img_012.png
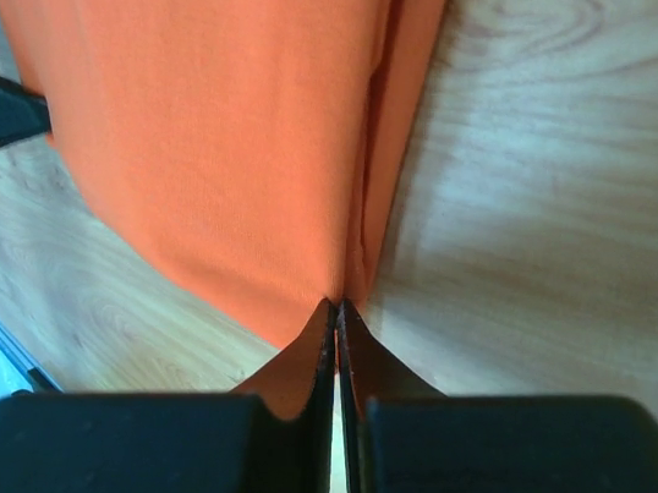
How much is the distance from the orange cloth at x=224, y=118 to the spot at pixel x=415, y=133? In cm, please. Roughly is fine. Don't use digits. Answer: Seven centimetres.
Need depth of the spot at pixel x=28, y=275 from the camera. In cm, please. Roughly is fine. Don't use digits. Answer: Forty-six centimetres.
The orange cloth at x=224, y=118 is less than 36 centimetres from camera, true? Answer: Yes.
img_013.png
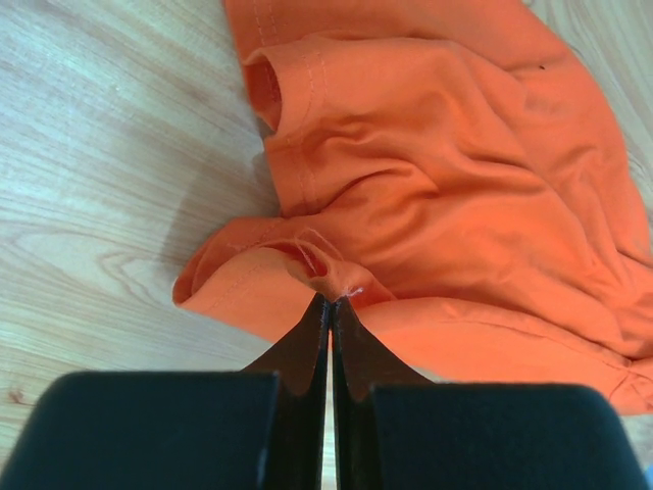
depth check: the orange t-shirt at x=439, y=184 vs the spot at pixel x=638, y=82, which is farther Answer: The spot at pixel x=638, y=82.
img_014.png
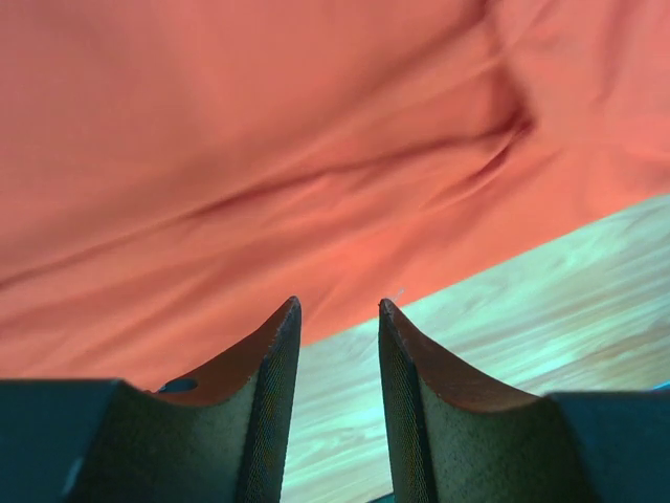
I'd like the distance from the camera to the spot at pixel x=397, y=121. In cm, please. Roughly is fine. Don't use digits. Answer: Twenty-two centimetres.
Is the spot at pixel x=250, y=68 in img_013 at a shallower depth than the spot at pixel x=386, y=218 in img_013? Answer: Yes.
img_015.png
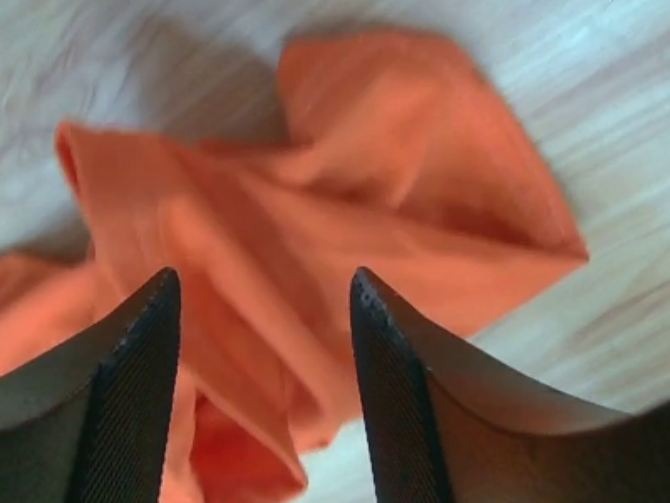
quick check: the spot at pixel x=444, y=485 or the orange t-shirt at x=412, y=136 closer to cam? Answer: The spot at pixel x=444, y=485.
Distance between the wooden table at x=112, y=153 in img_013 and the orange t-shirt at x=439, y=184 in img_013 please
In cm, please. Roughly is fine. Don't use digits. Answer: Sixteen centimetres.
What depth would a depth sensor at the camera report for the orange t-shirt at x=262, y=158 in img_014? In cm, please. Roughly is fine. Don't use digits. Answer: Twenty-one centimetres.
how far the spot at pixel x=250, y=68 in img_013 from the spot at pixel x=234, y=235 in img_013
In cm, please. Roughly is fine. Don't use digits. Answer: Seven centimetres.
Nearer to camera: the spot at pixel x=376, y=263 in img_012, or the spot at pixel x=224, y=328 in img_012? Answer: The spot at pixel x=376, y=263 in img_012.
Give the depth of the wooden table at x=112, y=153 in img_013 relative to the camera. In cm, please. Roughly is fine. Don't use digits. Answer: Sixteen centimetres.
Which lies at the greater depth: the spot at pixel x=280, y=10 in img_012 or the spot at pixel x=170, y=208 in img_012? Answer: The spot at pixel x=170, y=208 in img_012.
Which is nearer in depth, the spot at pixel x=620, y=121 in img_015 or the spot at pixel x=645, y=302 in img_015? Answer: The spot at pixel x=620, y=121 in img_015.
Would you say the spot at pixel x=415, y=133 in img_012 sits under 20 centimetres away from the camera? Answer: Yes.
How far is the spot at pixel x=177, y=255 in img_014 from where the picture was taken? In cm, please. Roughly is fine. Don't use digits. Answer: Twenty-two centimetres.
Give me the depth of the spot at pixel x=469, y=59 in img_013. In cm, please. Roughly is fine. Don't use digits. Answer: Nineteen centimetres.
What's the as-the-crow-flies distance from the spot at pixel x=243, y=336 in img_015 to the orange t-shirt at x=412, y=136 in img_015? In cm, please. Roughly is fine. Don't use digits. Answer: Eight centimetres.
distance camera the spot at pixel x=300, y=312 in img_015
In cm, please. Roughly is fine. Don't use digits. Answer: Twenty-one centimetres.
